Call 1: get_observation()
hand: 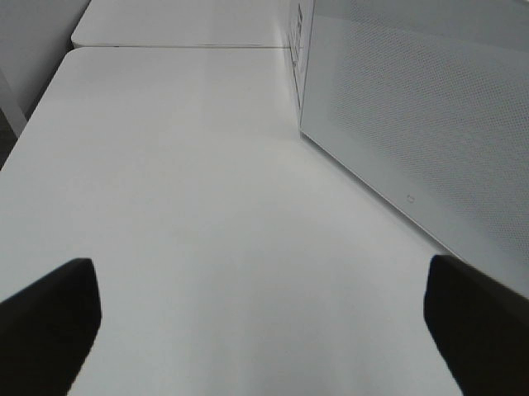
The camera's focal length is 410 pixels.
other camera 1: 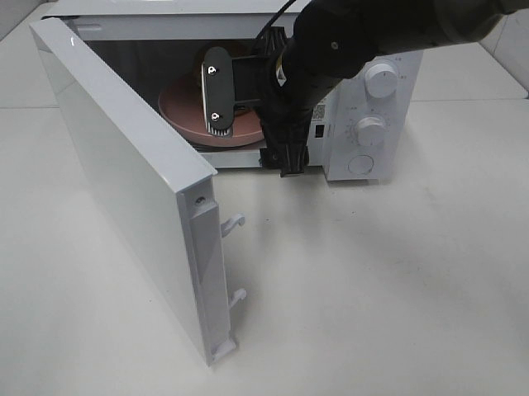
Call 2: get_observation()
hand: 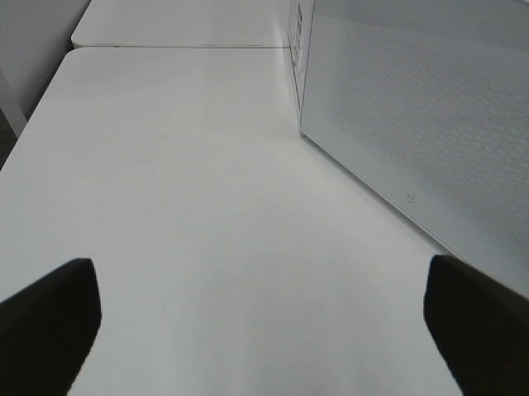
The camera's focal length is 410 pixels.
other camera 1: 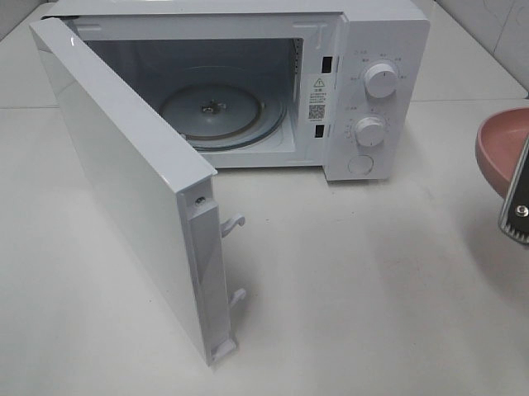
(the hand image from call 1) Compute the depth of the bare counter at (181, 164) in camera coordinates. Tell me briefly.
From the lens, the bare counter at (181, 164) is about 49.9cm away.
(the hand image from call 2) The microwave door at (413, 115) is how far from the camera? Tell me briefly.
Along the camera's viewing axis, the microwave door at (413, 115) is 37.2cm out.
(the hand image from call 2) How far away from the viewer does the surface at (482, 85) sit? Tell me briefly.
Relative to the camera, the surface at (482, 85) sits at a depth of 30.7cm.
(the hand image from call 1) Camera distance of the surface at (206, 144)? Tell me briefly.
Along the camera's viewing axis, the surface at (206, 144) is 52.4cm out.
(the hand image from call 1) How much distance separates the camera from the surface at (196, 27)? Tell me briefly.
The estimated depth of the surface at (196, 27) from the camera is 74.0cm.
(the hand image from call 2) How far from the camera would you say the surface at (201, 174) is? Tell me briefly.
From the lens, the surface at (201, 174) is about 48.7cm away.
